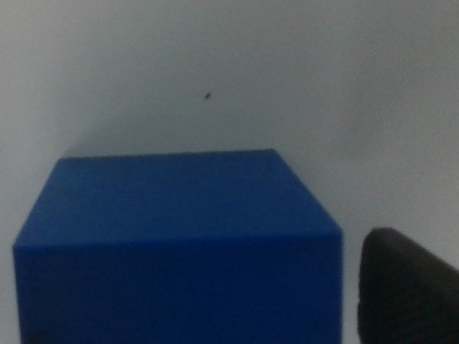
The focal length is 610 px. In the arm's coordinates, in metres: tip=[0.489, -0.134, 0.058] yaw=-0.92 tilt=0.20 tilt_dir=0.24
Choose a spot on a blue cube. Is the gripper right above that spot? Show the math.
Blue cube: at (178, 248)
Going straight down, the gripper lands at: (181, 287)
Error right in the picture ≈ -0.002 m
Error up in the picture ≈ 0.015 m
Picture right, in the arm's axes = (cos(yaw), sin(yaw)) = (cos(-0.92), sin(-0.92)) = (0.606, -0.796)
Picture up, in the arm's axes = (-sin(yaw), cos(yaw)) = (0.796, 0.606)
Move = error right × picture right + error up × picture up = -0.002 × (0.606, -0.796) + 0.015 × (0.796, 0.606) = (0.011, 0.011) m
New position = tip + move = (0.489, -0.134) + (0.011, 0.011) = (0.500, -0.123) m
Distance to move = √(0.011² + 0.011²) = 0.016 m
Lined up (within 0.02 m)? 0.016 < 0.02, so yes
